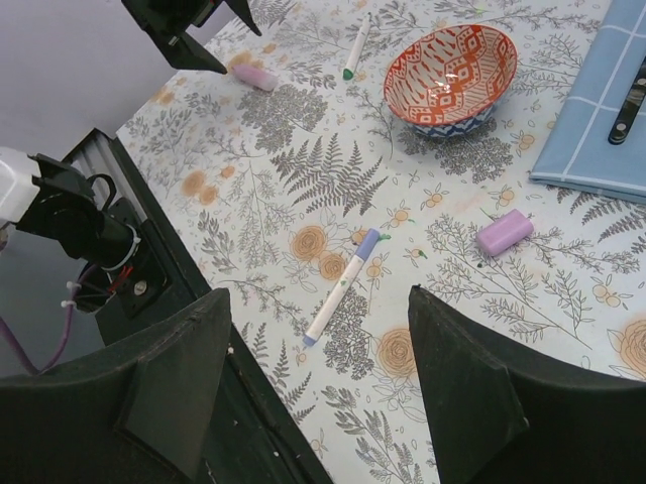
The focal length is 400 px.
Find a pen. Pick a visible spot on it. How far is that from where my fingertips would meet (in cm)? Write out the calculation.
Where the fingertips would meet: pixel (319, 297), depth ≈ 14.9 cm
Pen: pixel (326, 312), depth ≈ 36.1 cm
Ahead = object depth − fingertip depth = 36.1 − 14.9 = 21.2 cm
Right of the fingertips ≈ 0.4 cm
Down from the fingertips ≈ 4.1 cm
Total distance = √(ahead² + right² + down²) = √(21.2² + 0.4² + 4.1²) = 21.6 cm
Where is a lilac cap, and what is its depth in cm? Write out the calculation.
Position in the image: (512, 227)
Opposite edges: (480, 248), (527, 218)
Size in pixels = √((527 − 480)² + (248 − 218)²) = 56 px
Physical size ≈ 4.2 cm
Depth = focal length × physical size / size in pixels = 400 × 4.2 / 56 = 30.0 cm
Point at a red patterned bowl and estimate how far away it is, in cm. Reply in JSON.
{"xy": [445, 85], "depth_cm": 40.6}
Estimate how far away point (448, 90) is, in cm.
40.4
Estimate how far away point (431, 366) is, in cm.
11.7
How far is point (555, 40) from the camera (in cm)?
38.9
